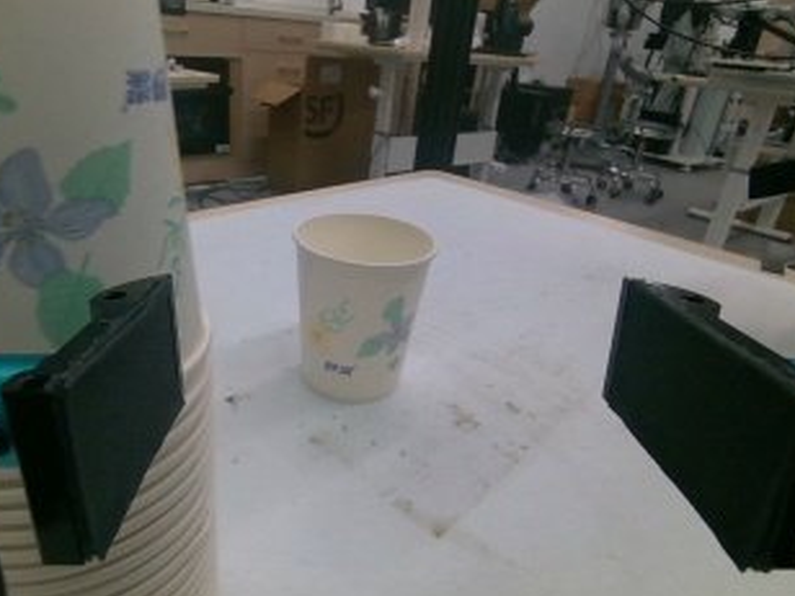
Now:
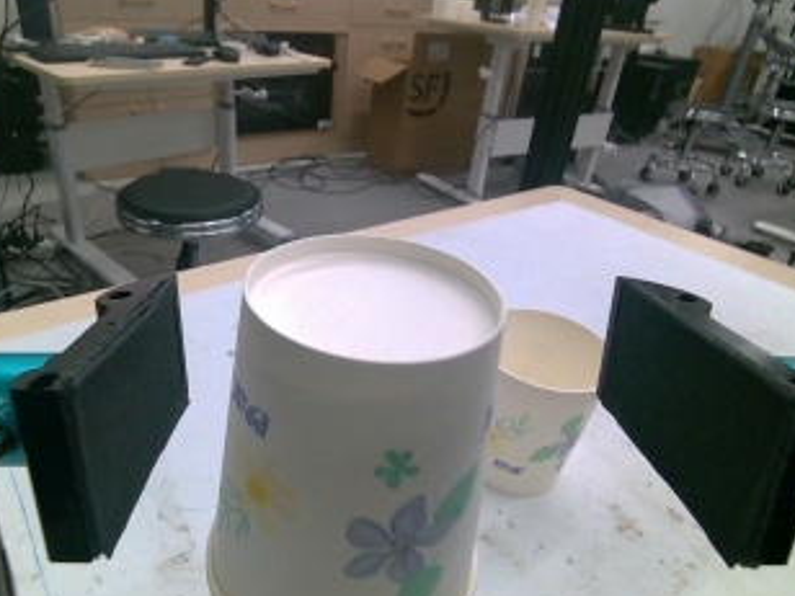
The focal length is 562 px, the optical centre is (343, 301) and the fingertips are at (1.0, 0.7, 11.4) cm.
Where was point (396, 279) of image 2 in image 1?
out of view
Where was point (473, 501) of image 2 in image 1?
[138, 201]
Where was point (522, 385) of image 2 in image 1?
[331, 262]
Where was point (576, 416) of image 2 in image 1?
[397, 298]
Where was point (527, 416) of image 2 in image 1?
[346, 302]
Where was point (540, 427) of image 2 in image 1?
[361, 313]
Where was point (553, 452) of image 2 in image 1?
[381, 345]
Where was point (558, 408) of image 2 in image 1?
[375, 289]
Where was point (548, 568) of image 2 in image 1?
[379, 461]
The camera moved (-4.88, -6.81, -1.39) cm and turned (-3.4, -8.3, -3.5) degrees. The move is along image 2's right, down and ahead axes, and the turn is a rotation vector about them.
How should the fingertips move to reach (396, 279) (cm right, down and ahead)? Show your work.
Same point in image 1: out of view, so can't triangulate
Estimated depth: about 12.3 cm
Right of the camera = (x - centre x) * depth / focal length = (396 - 343) * 12.3 / 562 = 1.2 cm
Down from the camera = (y - centre y) * depth / focal length = (279 - 301) * 12.3 / 562 = -0.5 cm
From the fingertips = (right, down, depth) - fingertips = (1.2, -0.5, 12.3) - (1.0, 0.7, 11.4) = (0.2, -1.2, 0.9) cm
Between the fingers? maybe
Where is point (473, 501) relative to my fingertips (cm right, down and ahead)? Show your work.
Same point in image 1: (138, 201)
Lens distortion: small
Without the rotation = (138, 201) rotated by (3.4, 8.3, 3.5) degrees = (231, 161)
Disparity in y = 161 - 501 = -340 px
Pixels from centre = 161 - 301 = -140 px
Depth = (focal length * move down - pixels from centre * move ahead) / disparity = (562 * (-6.81) - (-140) * (-1.39)) / (-340) = (-3827.22 - 194.6) / (-340) = -4021.82 / (-340) = 11.8 cm
Right of the camera = (x - centre x) * depth / focal length = (473 - 343) * 11.8 / 562 = 2.7 cm
Down from the camera = (y - centre y) * depth / focal length = (501 - 301) * 11.8 / 562 = 4.2 cm
From the fingertips = (right, down, depth) - fingertips = (2.7, 4.2, 11.8) - (1.0, 0.7, 11.4) = (1.7, 3.5, 0.4) cm
Between the fingers? no
